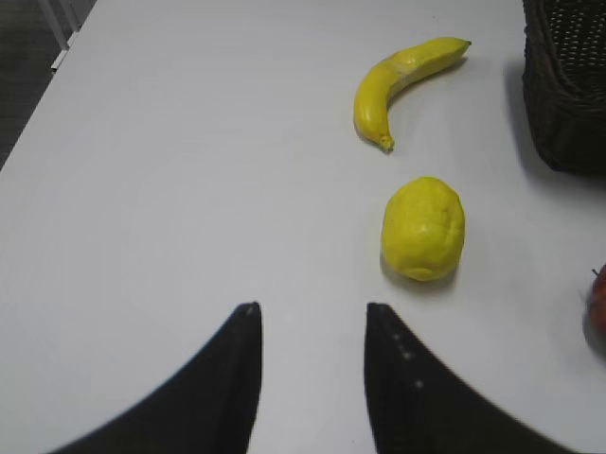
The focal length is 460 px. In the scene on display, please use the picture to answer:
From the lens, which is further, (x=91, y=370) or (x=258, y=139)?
(x=258, y=139)

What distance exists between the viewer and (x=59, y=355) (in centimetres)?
34.7

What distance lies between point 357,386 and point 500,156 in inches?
9.81

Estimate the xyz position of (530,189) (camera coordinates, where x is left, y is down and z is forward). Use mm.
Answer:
(-196, -19, 404)

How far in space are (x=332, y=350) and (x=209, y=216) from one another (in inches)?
6.39

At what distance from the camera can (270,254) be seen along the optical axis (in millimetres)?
384

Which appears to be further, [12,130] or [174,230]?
[12,130]

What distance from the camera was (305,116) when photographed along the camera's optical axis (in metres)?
0.48

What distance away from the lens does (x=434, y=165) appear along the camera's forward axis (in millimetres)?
430

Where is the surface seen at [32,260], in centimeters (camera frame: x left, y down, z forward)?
(22.9, 4.2, 39.9)

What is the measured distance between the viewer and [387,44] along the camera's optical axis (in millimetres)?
551

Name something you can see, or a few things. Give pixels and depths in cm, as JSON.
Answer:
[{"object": "lemon", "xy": [424, 229], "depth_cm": 32.2}]

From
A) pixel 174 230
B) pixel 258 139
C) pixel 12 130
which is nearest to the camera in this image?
pixel 174 230

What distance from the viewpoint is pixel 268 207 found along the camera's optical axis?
0.41m

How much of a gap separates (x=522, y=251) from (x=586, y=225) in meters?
0.06

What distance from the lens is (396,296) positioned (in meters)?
0.35

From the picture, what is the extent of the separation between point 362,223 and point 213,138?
0.597 feet

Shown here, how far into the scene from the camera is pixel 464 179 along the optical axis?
417mm
